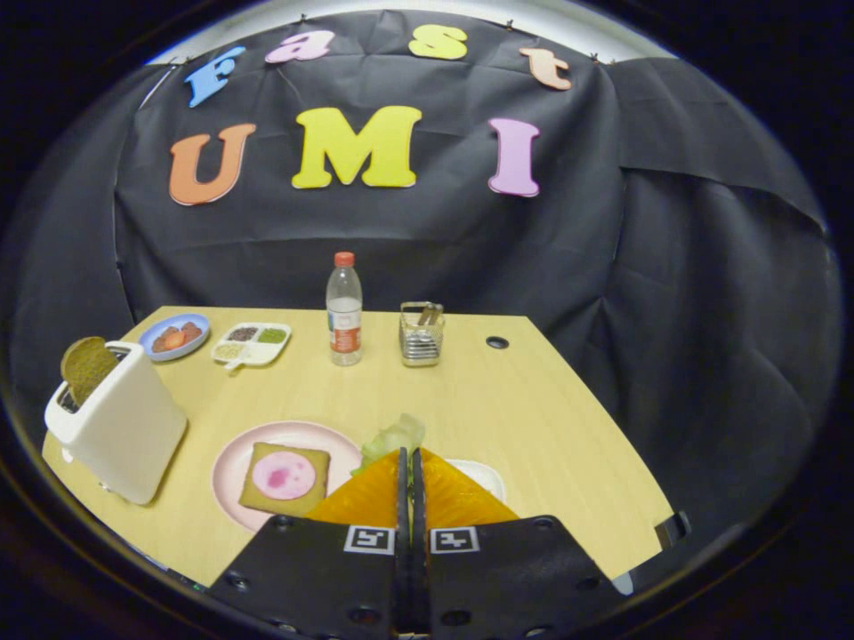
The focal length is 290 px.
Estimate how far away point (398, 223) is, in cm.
78.1
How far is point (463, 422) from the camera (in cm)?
43.0
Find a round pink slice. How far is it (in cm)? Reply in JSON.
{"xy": [284, 476], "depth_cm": 26.6}
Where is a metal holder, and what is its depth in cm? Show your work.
Location: (421, 335)
Edges: (398, 334), (443, 334)
Span in the image = 443 - 398 = 45 px
Physical span ~ 9.0 cm
Depth = focal length * physical span / span in the image = 290 * 9.0 / 45 = 58.0 cm
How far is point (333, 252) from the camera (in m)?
0.791
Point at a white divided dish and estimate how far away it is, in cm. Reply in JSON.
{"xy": [252, 343], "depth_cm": 54.6}
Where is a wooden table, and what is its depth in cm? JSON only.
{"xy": [557, 427], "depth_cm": 41.2}
